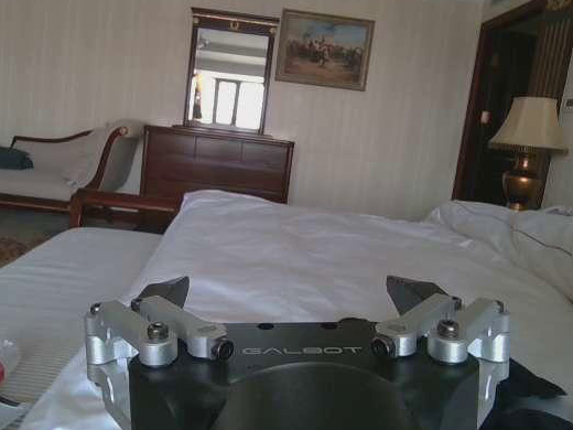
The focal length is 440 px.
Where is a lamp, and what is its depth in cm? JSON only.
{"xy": [531, 130], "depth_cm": 249.1}
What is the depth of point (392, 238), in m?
1.42
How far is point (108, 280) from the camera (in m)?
1.22
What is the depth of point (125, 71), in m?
3.64
